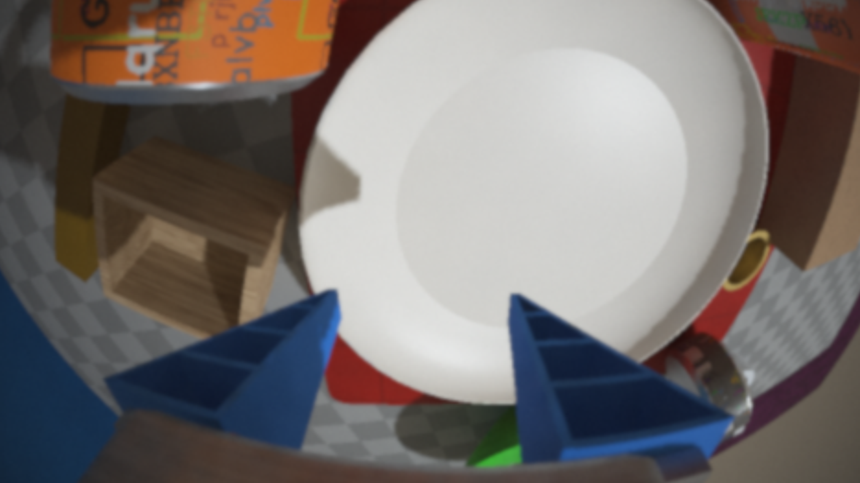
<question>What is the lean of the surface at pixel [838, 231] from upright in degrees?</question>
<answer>90</answer>
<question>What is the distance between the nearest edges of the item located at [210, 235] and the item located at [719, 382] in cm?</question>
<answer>25</answer>
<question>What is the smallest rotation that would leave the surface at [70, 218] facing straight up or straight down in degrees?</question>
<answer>0</answer>
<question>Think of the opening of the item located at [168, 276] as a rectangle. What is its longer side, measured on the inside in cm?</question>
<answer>6</answer>
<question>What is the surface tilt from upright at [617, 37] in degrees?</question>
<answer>67</answer>
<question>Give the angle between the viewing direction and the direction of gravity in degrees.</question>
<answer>33</answer>
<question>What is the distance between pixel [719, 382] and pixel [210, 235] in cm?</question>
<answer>28</answer>
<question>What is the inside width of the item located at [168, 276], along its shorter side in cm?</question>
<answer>5</answer>
